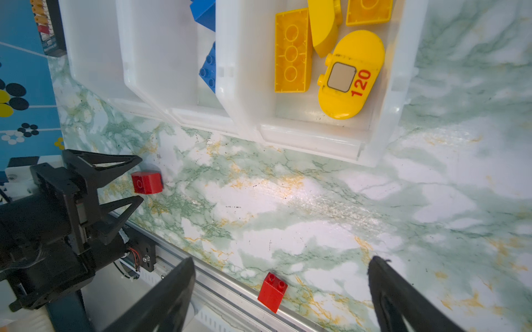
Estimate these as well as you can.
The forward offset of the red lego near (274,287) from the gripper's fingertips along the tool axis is 0.090 m.
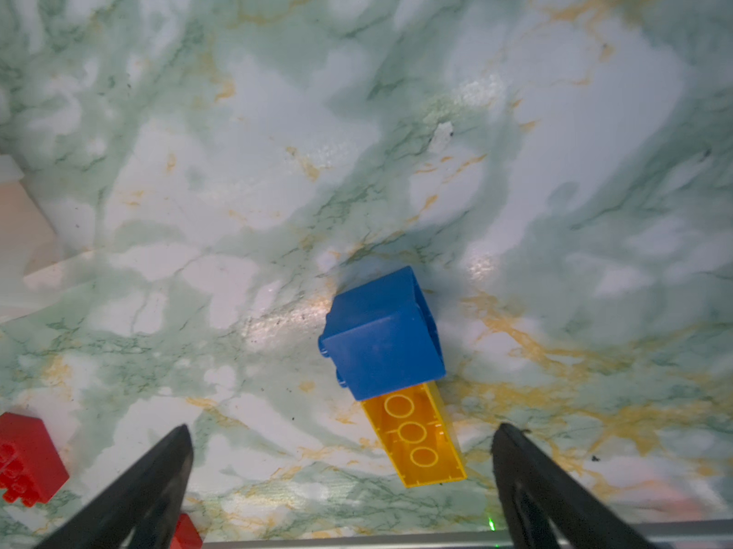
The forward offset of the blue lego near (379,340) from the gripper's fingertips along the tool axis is 0.028 m.
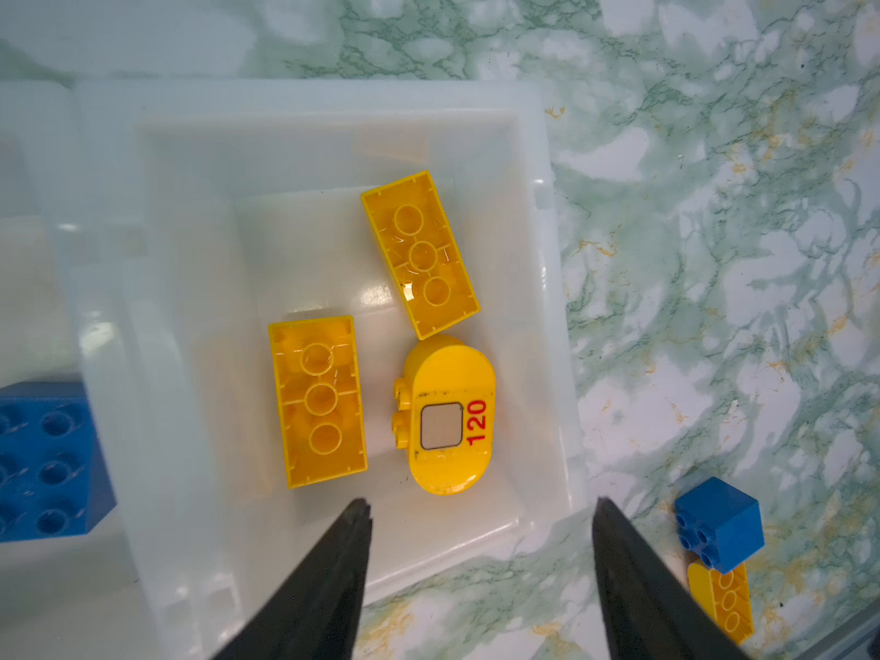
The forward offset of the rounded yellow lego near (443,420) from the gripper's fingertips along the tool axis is 0.063 m.
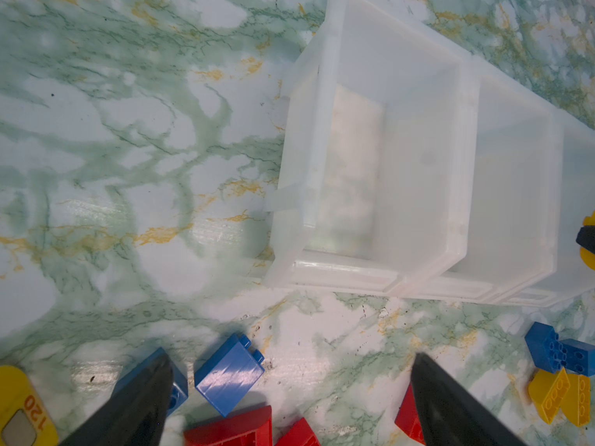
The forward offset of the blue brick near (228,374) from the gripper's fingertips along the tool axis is 0.058 m.
